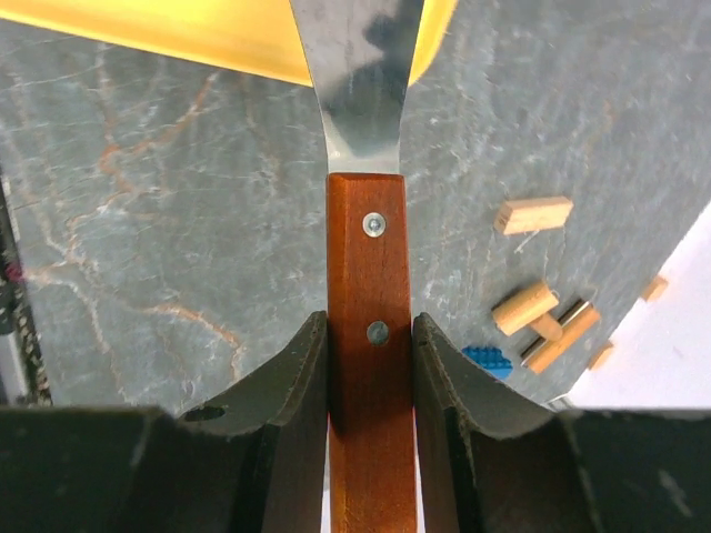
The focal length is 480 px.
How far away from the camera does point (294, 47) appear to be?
0.751 feet

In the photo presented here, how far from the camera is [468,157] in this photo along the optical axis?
1.094 feet

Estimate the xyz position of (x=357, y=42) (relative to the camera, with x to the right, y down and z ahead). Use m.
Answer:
(0.001, -0.057, 0.122)

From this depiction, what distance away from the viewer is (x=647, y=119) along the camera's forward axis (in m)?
0.403

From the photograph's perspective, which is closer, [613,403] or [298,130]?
[298,130]

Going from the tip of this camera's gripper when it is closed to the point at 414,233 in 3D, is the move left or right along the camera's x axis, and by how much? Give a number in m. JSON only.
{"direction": "right", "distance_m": 0.039}

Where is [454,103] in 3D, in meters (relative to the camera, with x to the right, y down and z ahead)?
(0.063, -0.102, 0.299)

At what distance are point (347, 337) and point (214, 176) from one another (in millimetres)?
162

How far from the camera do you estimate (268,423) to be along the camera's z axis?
0.067 meters

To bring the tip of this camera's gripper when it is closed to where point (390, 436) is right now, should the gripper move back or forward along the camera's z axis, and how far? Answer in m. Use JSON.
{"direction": "back", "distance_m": 0.021}

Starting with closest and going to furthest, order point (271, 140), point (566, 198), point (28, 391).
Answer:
point (271, 140) → point (28, 391) → point (566, 198)

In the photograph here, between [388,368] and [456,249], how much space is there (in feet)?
0.909

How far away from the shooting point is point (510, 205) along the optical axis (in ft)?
1.243

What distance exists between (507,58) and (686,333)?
1.805 feet

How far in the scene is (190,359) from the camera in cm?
33.2

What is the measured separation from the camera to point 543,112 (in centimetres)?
34.1

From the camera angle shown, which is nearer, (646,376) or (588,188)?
(588,188)

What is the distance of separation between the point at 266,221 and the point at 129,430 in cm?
26.1

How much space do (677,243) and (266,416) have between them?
694 mm

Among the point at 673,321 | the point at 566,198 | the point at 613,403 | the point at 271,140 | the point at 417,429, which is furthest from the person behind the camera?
the point at 613,403

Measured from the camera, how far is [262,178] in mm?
271

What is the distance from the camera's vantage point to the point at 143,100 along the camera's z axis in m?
0.218

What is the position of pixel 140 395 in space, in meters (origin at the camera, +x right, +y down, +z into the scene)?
(-0.146, 0.088, 0.332)

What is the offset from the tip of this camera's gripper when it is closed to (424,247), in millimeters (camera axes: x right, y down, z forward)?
(49, -32, 223)

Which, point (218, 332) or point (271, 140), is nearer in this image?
point (271, 140)

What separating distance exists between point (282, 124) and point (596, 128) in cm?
26.7

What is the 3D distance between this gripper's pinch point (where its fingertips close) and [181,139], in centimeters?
14.8
